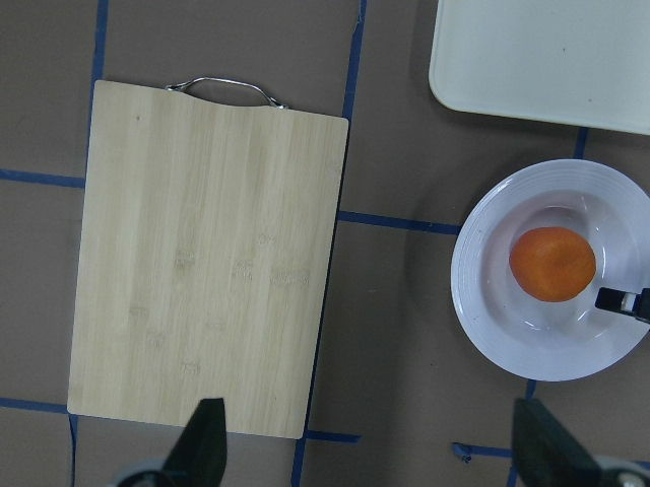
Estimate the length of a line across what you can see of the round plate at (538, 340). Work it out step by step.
Actual span ≈ 22.4 cm
Edges: (550, 161), (550, 379)
Span in the image = 379 − 161 = 218 px
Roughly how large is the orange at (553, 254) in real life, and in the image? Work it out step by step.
Actual span ≈ 7.0 cm
Edges: (553, 227), (553, 301)
Span in the image = 301 − 227 = 74 px
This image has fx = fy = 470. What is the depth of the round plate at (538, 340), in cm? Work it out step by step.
Depth = focal length × actual span ÷ span in the image = 470 × 22.4 ÷ 218 = 48.3 cm
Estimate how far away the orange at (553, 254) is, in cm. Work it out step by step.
Depth = focal length × actual span ÷ span in the image = 470 × 7.0 ÷ 74 = 44.5 cm
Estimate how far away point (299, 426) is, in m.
0.50
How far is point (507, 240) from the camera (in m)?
0.48
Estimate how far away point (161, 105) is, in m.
0.45
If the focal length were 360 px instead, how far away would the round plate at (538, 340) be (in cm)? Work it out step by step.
Depth = focal length × actual span ÷ span in the image = 360 × 22.4 ÷ 218 = 37.0 cm
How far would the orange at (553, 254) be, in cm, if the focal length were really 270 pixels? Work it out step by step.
Depth = focal length × actual span ÷ span in the image = 270 × 7.0 ÷ 74 = 25.5 cm
